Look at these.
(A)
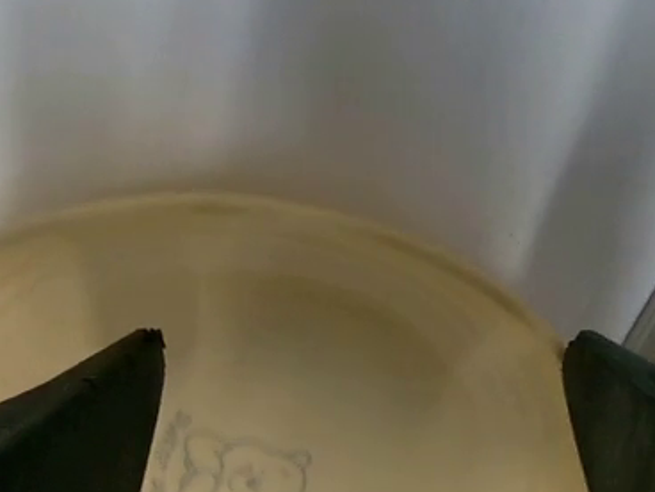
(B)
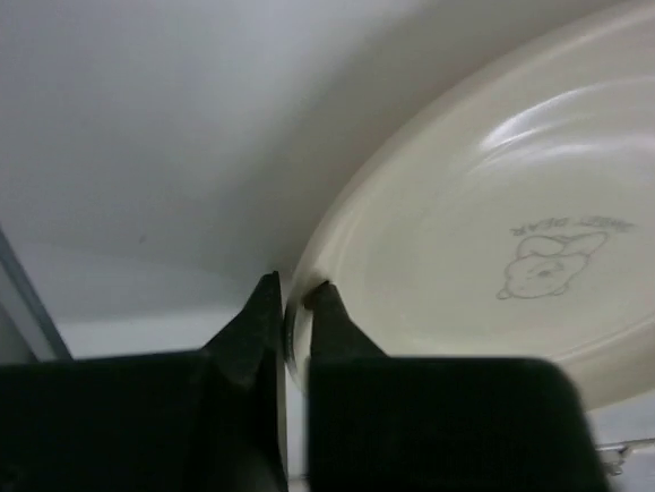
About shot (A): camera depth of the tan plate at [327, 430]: 19.0 centimetres.
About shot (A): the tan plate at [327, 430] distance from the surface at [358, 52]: 10.1 centimetres.
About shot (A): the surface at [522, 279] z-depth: 17.5 centimetres.
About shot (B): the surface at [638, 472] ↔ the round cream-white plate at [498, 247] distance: 36.5 centimetres.
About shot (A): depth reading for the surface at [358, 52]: 14.3 centimetres.
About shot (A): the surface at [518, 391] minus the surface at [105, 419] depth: 6.2 centimetres.
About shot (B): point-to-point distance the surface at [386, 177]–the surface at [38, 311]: 12.3 centimetres.
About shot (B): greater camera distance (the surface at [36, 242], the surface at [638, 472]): The surface at [638, 472].
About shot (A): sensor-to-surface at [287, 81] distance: 14.5 centimetres.
